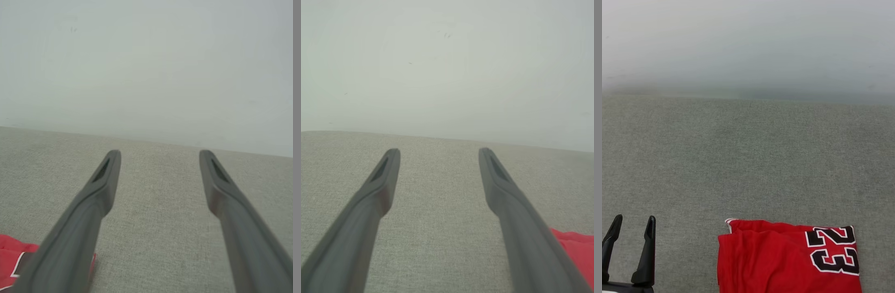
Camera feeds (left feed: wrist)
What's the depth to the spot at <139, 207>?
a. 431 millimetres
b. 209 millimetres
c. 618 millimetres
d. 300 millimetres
d
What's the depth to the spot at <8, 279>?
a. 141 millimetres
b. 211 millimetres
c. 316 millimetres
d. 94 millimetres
b
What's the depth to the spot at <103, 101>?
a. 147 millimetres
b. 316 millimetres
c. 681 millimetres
c
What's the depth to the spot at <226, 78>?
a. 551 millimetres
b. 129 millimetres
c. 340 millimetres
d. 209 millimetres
a
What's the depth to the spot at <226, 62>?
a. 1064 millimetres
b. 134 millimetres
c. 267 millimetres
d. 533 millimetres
d
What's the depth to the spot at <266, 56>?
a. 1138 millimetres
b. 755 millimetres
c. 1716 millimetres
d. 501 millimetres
d
